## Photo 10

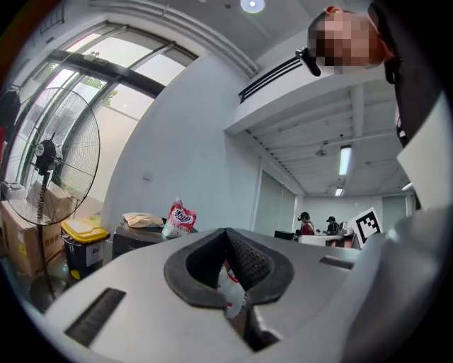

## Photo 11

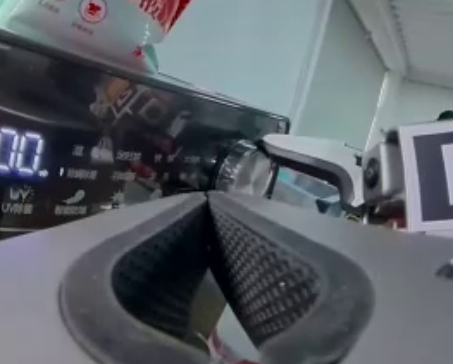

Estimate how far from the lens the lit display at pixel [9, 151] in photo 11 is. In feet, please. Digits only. 0.3
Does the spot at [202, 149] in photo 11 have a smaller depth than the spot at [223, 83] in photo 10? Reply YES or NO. YES
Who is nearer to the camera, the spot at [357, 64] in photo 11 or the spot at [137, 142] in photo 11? spot at [137, 142] in photo 11
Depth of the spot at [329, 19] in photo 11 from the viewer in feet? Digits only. 6.4
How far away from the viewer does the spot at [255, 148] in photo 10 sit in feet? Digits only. 7.2
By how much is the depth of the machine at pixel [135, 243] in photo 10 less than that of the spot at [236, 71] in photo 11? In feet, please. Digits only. 2.8
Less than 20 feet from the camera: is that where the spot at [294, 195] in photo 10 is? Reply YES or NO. YES
